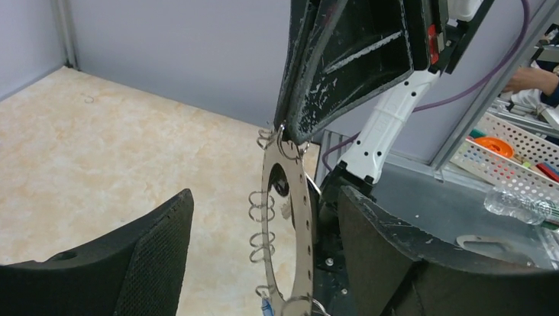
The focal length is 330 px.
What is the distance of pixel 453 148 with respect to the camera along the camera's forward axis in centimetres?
81.2

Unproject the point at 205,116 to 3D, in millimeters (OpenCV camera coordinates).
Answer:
(-184, -104, 812)

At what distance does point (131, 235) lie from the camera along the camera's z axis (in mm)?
88

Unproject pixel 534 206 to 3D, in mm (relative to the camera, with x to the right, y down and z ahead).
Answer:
(560, 106, 740)

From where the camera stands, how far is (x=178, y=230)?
0.118 metres

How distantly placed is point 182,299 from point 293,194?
0.387m

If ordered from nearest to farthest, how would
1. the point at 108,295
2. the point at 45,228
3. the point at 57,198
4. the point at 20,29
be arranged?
the point at 108,295 < the point at 45,228 < the point at 57,198 < the point at 20,29

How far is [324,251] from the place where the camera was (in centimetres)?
58.1

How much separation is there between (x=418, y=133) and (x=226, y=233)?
0.534 metres

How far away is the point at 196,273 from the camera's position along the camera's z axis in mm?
508

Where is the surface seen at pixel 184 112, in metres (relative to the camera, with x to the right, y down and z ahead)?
(-0.236, -0.113, 0.807)

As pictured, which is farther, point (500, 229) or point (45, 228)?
point (500, 229)

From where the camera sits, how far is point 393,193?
29.46 inches

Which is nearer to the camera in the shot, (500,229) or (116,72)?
(500,229)

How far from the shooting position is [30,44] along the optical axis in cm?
75.4

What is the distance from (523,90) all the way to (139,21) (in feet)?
4.349

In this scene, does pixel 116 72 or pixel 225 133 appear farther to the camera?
pixel 116 72

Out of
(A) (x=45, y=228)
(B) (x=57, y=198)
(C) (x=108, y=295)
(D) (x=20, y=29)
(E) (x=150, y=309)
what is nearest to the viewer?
(C) (x=108, y=295)

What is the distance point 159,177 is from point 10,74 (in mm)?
457

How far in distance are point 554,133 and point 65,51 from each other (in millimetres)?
1550

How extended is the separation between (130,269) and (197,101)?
0.853m

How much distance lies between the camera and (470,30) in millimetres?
460

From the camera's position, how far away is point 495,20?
0.635m
